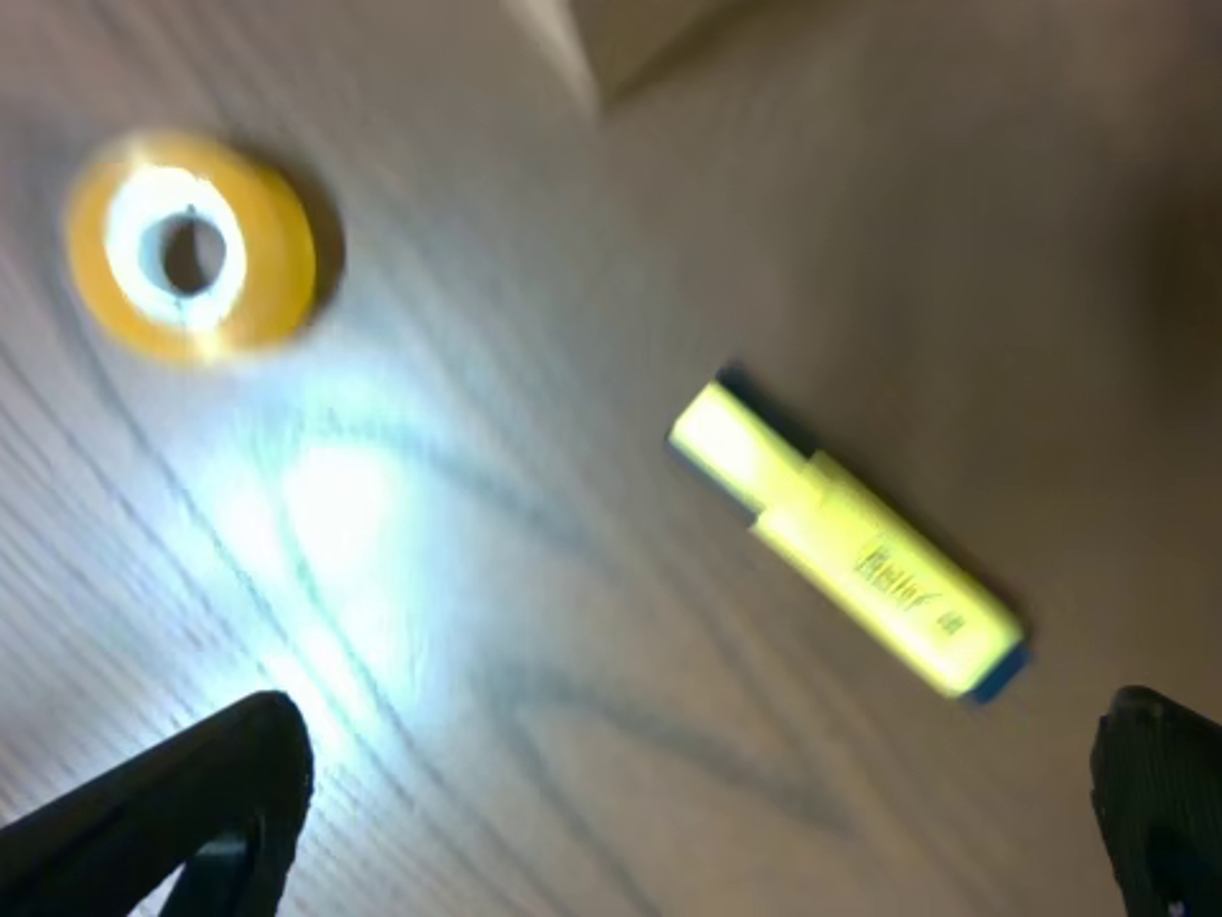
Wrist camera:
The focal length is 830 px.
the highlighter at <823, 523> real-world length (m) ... 0.12
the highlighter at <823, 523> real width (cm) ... 3
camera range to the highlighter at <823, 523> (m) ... 0.22
